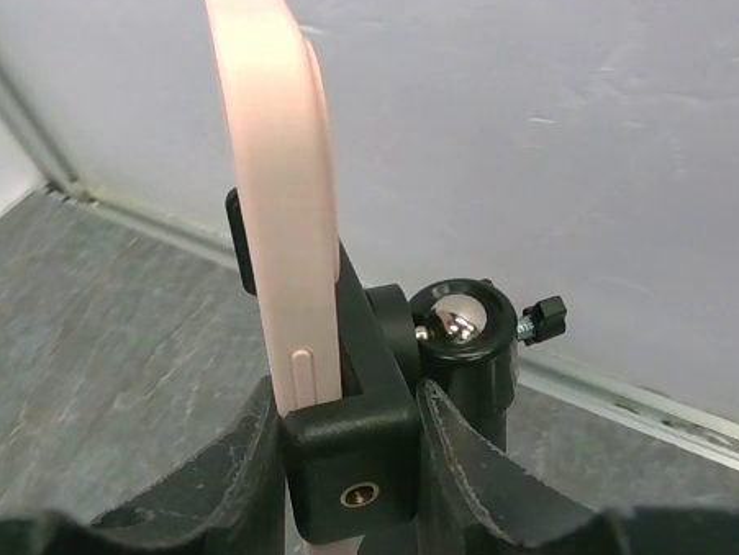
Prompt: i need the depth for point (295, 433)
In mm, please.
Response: It's about 103 millimeters away.

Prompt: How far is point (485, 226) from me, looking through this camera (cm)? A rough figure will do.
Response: It's 35 centimeters away.

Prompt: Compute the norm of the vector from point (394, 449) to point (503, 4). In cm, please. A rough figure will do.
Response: They're about 21 centimeters apart.

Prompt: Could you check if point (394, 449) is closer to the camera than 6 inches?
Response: Yes

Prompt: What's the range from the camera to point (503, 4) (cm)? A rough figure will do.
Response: About 26 centimeters.

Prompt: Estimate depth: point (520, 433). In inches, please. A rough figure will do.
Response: 13 inches, roughly.

